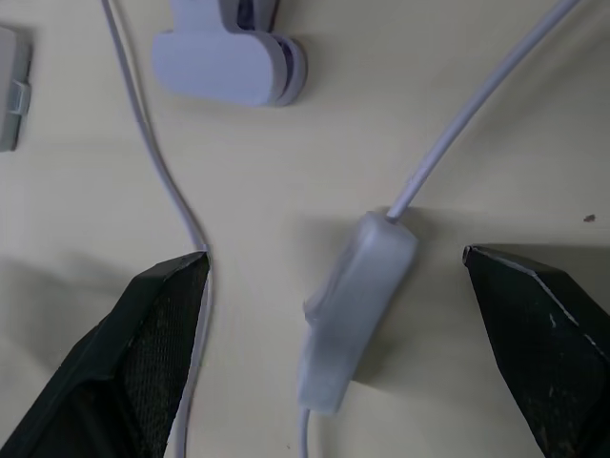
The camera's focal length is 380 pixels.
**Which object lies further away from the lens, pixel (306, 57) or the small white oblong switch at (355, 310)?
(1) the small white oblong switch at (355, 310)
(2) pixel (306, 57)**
(2)

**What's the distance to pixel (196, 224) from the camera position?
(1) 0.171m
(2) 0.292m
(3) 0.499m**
(1)

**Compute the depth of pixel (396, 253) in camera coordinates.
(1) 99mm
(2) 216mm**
(1)

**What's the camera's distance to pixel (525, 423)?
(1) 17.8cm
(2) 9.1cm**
(2)

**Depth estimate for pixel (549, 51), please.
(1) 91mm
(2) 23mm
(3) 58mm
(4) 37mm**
(1)

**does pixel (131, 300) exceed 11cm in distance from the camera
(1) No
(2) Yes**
(1)

